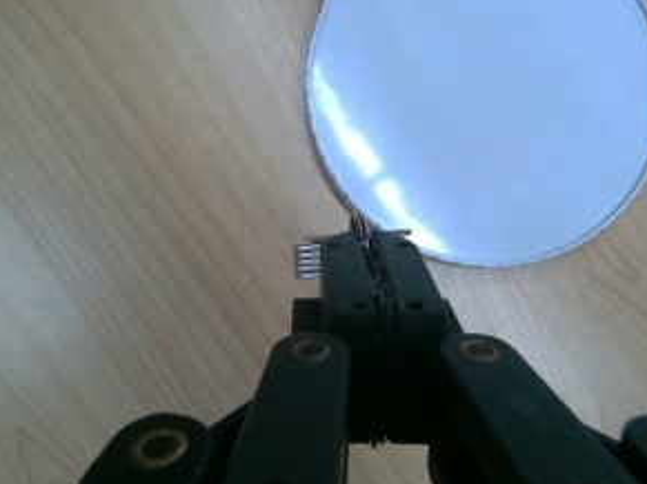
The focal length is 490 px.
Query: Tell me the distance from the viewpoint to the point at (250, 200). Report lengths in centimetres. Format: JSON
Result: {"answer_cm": 23.1}
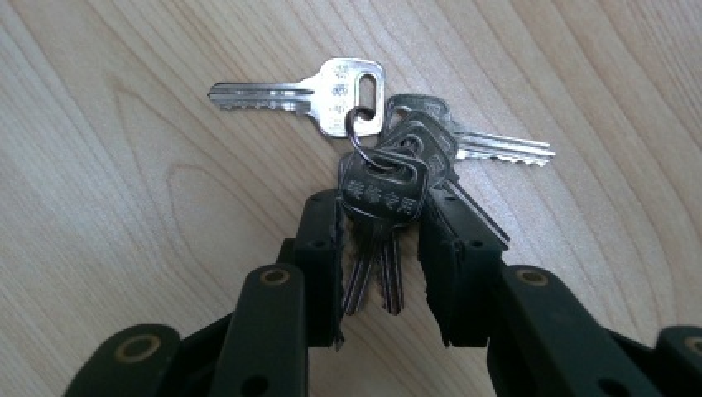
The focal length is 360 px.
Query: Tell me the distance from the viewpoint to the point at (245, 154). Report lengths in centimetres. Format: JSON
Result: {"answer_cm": 10.8}
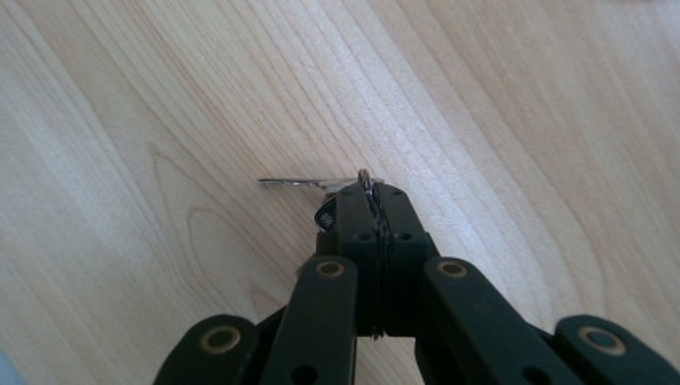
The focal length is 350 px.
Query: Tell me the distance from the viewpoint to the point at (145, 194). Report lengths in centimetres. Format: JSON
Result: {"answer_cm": 14.5}
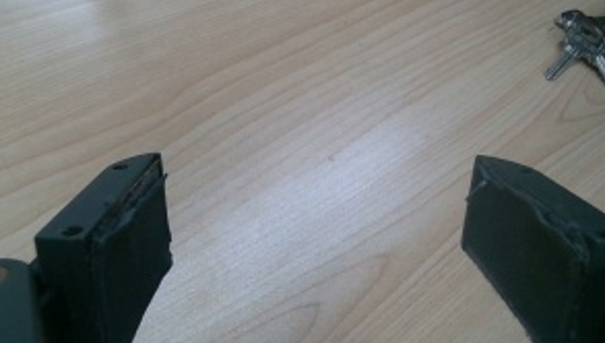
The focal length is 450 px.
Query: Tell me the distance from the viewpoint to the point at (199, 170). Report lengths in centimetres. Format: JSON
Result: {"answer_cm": 20.6}
